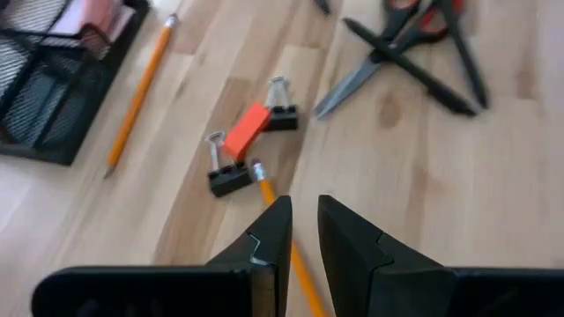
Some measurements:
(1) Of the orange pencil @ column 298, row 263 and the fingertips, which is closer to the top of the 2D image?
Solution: the fingertips
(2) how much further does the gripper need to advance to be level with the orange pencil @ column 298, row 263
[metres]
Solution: roughly 0.070m
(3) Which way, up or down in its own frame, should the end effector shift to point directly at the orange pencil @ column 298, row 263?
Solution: down
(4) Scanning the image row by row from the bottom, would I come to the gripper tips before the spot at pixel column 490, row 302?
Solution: no
